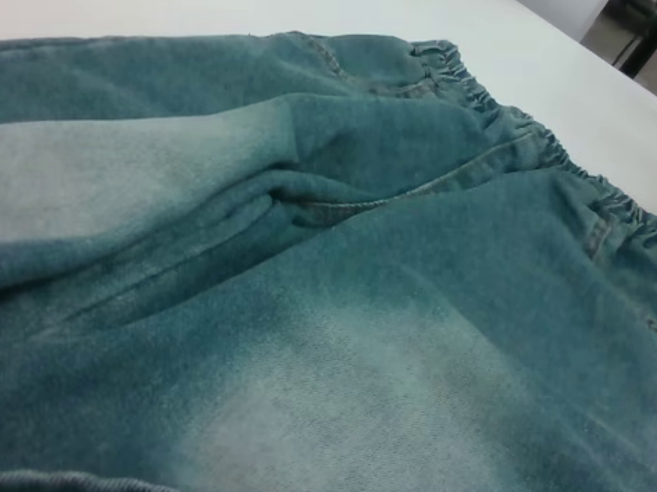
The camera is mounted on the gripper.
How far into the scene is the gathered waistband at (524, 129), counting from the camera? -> 51.4 cm
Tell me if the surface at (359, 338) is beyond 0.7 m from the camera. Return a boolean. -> false
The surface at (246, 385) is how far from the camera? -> 27.7 cm
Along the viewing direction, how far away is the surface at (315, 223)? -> 36.5 cm
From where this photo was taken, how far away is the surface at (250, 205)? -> 33.9 cm
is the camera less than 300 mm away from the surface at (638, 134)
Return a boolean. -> false
